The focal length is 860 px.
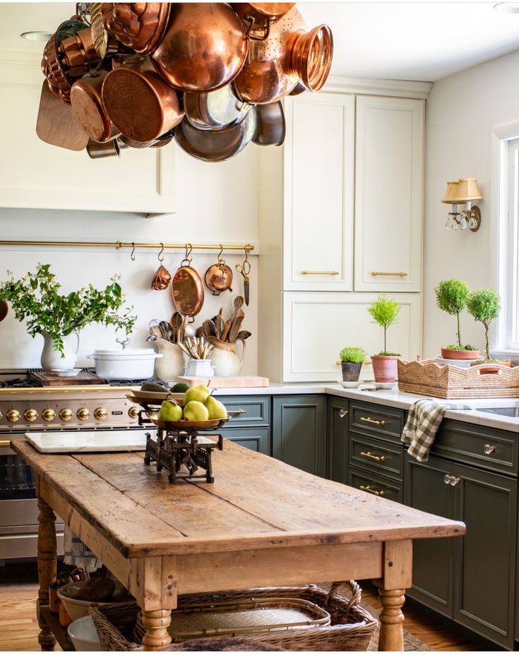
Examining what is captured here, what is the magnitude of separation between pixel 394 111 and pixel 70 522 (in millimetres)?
3291

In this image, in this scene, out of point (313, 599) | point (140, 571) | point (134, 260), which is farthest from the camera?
point (134, 260)

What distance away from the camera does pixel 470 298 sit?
4.17 m

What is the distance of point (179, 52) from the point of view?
2029mm

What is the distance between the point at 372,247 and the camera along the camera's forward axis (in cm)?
482

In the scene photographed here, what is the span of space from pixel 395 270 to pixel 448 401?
1.27 metres

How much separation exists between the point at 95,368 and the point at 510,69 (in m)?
2.60

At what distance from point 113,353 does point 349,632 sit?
248 cm

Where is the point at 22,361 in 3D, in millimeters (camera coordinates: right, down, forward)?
(-1292, 179, 4699)

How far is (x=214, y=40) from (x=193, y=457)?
1.10 metres

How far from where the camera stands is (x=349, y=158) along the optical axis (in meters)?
4.77

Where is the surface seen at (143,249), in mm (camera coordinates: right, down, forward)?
(-659, -452, 4898)

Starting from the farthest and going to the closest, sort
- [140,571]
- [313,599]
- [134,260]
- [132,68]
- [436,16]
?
1. [134,260]
2. [436,16]
3. [313,599]
4. [132,68]
5. [140,571]

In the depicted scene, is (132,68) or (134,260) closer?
(132,68)

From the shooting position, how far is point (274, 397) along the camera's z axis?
4.49 meters

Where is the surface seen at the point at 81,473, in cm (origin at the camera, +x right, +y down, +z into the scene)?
(-51, 42, 248)

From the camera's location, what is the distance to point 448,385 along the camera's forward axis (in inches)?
151

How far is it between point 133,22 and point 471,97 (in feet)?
9.66

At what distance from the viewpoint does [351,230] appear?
4777 millimetres

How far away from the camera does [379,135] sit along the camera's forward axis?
4.82 m

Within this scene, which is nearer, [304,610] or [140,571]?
[140,571]

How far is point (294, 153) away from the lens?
4.68 metres

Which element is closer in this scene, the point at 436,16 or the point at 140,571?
the point at 140,571
